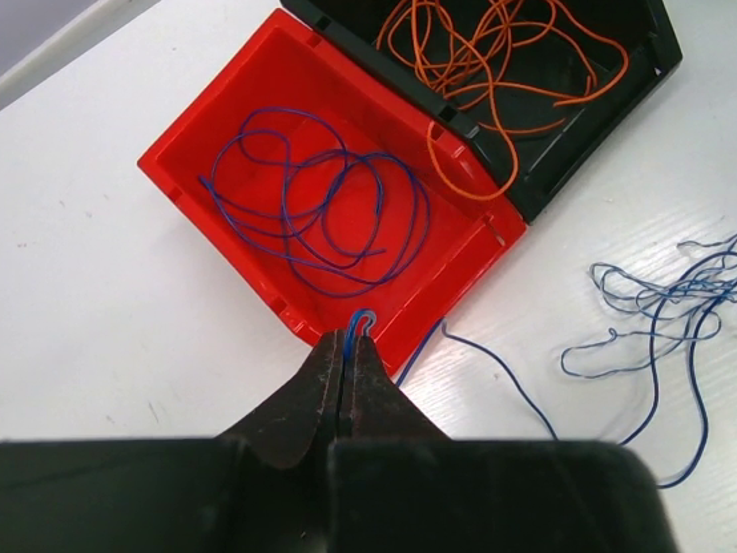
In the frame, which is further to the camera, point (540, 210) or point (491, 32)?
point (491, 32)

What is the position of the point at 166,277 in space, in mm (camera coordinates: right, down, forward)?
(-142, 1, 366)

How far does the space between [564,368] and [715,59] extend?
7.68 inches

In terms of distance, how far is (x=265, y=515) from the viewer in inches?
1.90

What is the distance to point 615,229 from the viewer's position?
0.950 feet

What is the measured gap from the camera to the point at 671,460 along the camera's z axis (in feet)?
0.85

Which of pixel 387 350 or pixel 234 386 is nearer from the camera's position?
pixel 387 350

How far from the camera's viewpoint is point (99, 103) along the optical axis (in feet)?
1.37

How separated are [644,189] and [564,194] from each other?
4.2 cm

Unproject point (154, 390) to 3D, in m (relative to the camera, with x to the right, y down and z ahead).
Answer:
(-0.145, 0.077, 0.350)

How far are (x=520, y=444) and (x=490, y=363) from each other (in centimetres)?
26.9

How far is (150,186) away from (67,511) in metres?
0.39

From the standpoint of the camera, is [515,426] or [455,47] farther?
[455,47]

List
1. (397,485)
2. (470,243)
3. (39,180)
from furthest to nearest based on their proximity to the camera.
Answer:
(39,180)
(470,243)
(397,485)

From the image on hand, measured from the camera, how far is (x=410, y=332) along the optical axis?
272 mm

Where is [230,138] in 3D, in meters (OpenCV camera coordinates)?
(-0.083, -0.083, 0.314)

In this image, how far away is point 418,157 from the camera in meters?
0.29

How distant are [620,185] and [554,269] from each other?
60mm

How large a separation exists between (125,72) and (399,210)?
26.2 centimetres

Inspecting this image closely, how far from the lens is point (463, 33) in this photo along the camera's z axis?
0.33 m

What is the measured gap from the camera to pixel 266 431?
80 millimetres

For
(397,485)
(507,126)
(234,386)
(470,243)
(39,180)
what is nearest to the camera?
(397,485)

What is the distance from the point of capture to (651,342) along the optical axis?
271 millimetres
